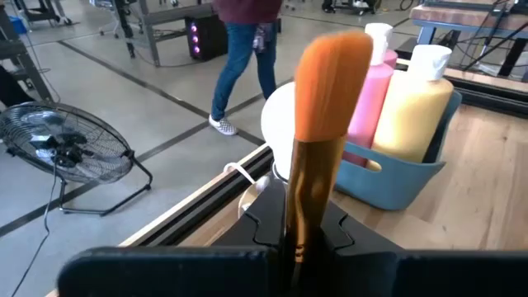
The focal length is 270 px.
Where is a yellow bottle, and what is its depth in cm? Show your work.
Pixel: (421, 91)
Edge pixels: (397, 157), (435, 45)
Apparent size = sqrt((435 - 397)^2 + (157 - 45)^2) = 118 px
Physical size: about 10.0 cm
Depth = focal length * physical size / apparent size = 270 * 10.0 / 118 = 22.9 cm
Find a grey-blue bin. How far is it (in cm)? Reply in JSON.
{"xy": [388, 188], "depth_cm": 26.3}
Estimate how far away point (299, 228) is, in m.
0.072
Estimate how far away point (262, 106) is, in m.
2.291
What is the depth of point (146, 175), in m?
1.576
